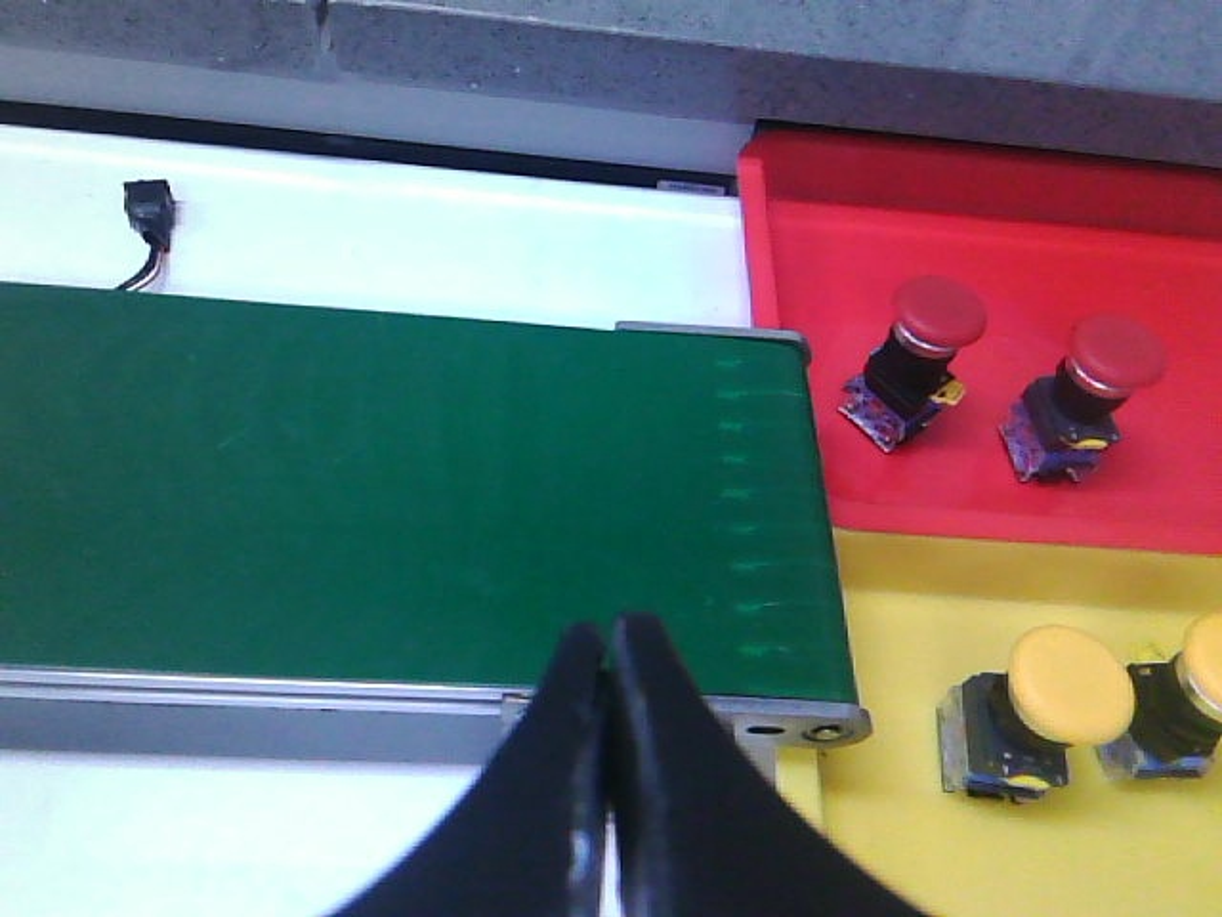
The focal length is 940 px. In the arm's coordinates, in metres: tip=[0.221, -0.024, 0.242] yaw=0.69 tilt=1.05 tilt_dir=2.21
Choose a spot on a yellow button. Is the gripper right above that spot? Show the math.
Yellow button: at (1072, 688)
Spot straight below the gripper: below the picture
Error right in the picture: about 0.147 m
Error up in the picture: about 0.072 m
Picture right, in the arm's axes = (cos(yaw), sin(yaw)) = (cos(0.69), sin(0.69)) = (0.771, 0.637)
Picture up, in the arm's axes = (-sin(yaw), cos(yaw)) = (-0.637, 0.771)
Move = error right * picture right + error up * picture up = 0.147 * (0.771, 0.637) + 0.072 * (-0.637, 0.771) = (0.067, 0.149) m
Target = tip + move = (0.221, -0.024) + (0.067, 0.149) = (0.288, 0.125) m
Distance to move = sqrt(0.067^2 + 0.149^2) = 0.163 m
Lined up (within 0.02 m)? 0.163 >= 0.02, so no
